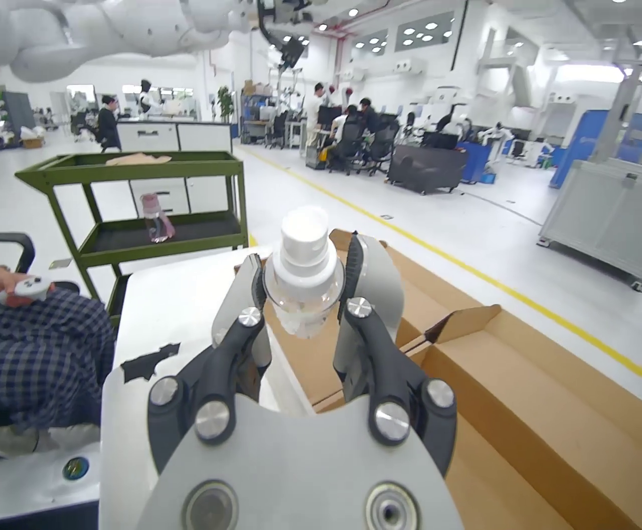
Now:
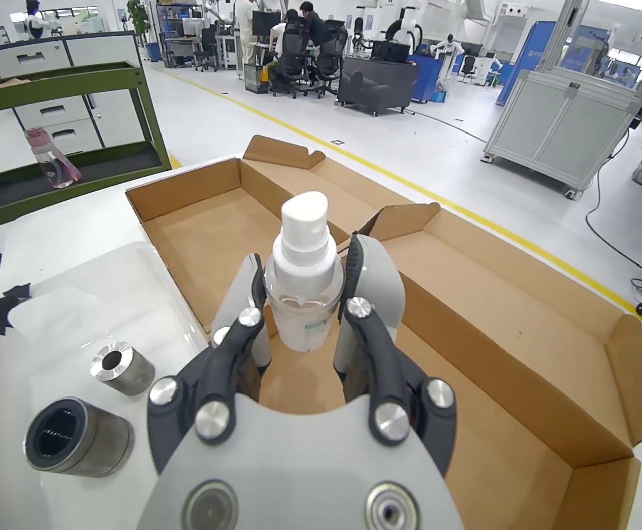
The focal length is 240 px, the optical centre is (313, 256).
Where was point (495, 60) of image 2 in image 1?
[546, 145]
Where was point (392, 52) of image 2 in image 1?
[442, 141]
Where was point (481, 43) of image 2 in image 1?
[530, 128]
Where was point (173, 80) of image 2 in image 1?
[246, 155]
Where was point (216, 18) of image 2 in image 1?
[287, 108]
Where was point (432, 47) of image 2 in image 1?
[480, 133]
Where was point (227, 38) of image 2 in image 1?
[295, 124]
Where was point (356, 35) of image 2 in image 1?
[408, 126]
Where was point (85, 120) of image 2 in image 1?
[180, 186]
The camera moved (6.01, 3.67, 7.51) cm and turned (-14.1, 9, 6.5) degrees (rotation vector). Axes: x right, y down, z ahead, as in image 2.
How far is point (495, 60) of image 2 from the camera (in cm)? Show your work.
Match in image 1: (546, 145)
Lens distortion: too large to triangulate
Depth ≈ 395.6 cm
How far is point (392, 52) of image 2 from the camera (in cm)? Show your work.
Match in image 1: (442, 141)
Lens distortion: too large to triangulate
Depth ≈ 245.8 cm
